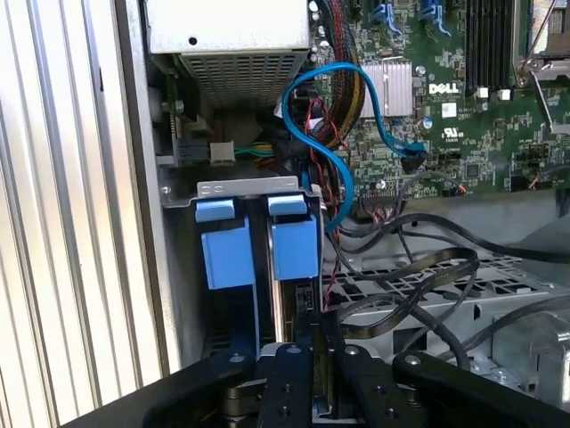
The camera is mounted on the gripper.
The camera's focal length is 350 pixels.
**ok so the spot at (x=93, y=403) and the spot at (x=251, y=192), which one is further away from the camera in this shot
Use a full sentence.**
Out of the spot at (x=93, y=403) and the spot at (x=251, y=192), the one further from the camera is the spot at (x=93, y=403).

**What depth would a depth sensor at the camera report for the spot at (x=410, y=52), in inches? Tell me briefly.**
The spot at (x=410, y=52) sits 11.4 inches from the camera.

**how far away is the spot at (x=283, y=307) from the camera in this shot
[inches] Use a full sentence.**
The spot at (x=283, y=307) appears at a camera distance of 6.8 inches.

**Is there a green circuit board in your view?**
Yes, there is.

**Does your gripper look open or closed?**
Closed, or nearly closed

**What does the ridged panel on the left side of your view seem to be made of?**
Metal

**Please tell me whether the spot at (x=549, y=178) or the spot at (x=236, y=270) is farther from the camera. Use a full sentence.**
Of the spot at (x=549, y=178) and the spot at (x=236, y=270), the one with the larger depth is the spot at (x=549, y=178).

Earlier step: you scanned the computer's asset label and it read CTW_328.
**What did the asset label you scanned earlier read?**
CTW_328

